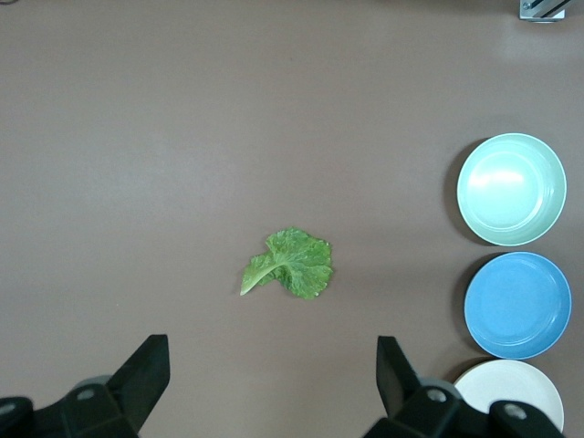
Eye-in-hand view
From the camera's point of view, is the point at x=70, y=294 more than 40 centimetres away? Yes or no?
yes
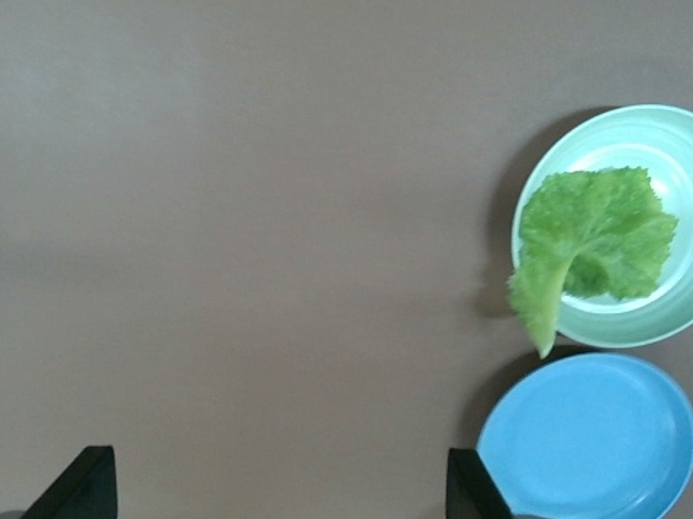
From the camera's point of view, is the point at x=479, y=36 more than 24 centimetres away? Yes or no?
yes
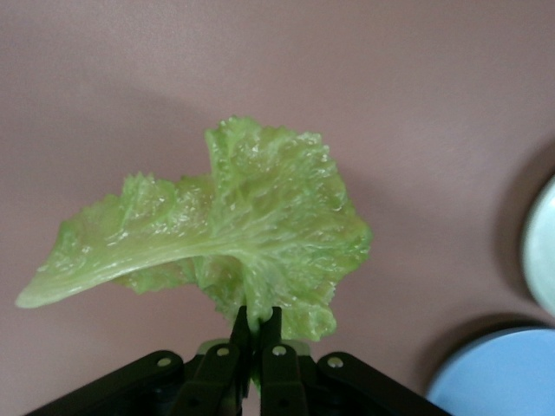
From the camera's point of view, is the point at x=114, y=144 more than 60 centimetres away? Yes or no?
no
